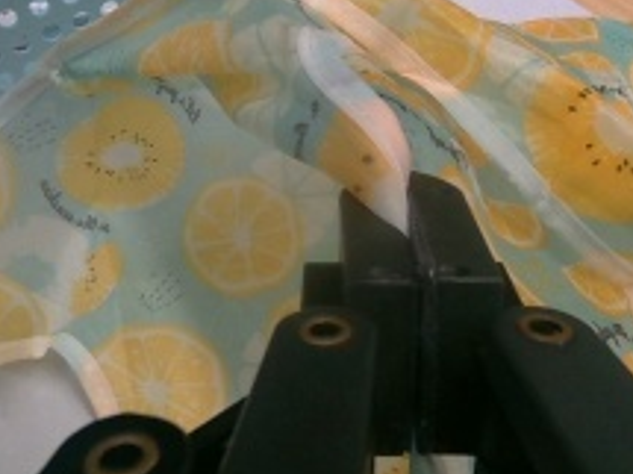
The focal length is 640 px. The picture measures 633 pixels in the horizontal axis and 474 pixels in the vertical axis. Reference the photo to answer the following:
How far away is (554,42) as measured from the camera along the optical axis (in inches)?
12.55

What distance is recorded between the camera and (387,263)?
85 millimetres

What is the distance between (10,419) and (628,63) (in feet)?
1.036

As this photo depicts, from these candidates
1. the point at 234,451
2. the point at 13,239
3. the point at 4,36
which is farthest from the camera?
the point at 4,36

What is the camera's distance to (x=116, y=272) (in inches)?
9.29

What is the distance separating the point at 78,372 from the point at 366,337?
0.638 feet

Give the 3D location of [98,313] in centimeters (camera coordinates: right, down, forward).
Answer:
(-8.1, 2.8, 24.4)

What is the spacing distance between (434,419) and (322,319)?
0.81 inches

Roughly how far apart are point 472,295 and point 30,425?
0.210 m

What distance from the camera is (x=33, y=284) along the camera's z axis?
240 mm

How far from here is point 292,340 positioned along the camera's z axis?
0.232ft

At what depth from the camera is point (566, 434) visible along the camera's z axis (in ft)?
0.184

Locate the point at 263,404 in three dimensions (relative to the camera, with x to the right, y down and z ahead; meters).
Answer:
(-0.005, 0.016, 0.061)

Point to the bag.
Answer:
[631, 133]

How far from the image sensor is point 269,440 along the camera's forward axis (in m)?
0.057

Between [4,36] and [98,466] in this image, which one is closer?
[98,466]

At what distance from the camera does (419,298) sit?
0.081m

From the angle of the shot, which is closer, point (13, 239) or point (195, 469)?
point (195, 469)
